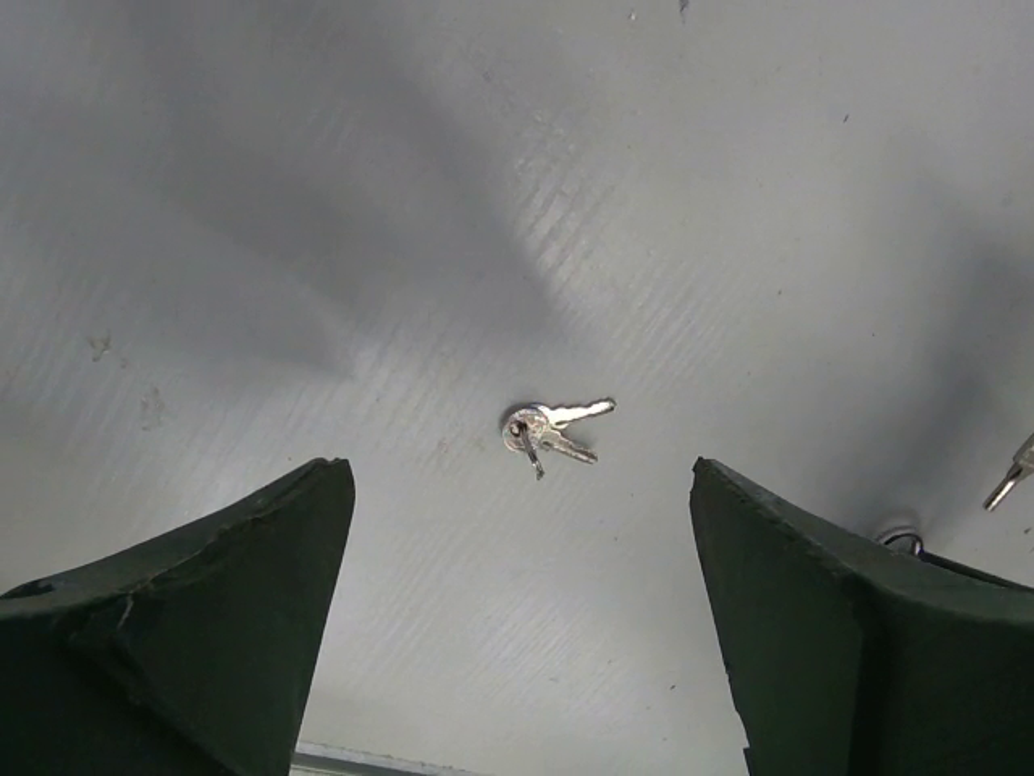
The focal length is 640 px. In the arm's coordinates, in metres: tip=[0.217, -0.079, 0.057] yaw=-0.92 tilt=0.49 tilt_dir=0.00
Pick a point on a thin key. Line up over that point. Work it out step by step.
Thin key: at (561, 416)
Where the gripper would land: (473, 385)
Error right in the image ≈ 0.027 m
Error up in the image ≈ -0.014 m
Image right, in the arm's axes = (cos(yaw), sin(yaw)) = (cos(-0.92), sin(-0.92)) = (0.606, -0.796)
Image up, in the arm's axes = (-sin(yaw), cos(yaw)) = (0.796, 0.606)
Move = error right × image right + error up × image up = 0.027 × (0.606, -0.796) + (-0.014) × (0.796, 0.606) = (0.005, -0.030) m
Target = tip + move = (0.217, -0.079) + (0.005, -0.030) = (0.222, -0.109) m
Distance to move = √(0.005² + (-0.030)²) = 0.030 m
Lined up before the move (within 0.02 m)? 0.030 ≥ 0.02, so no
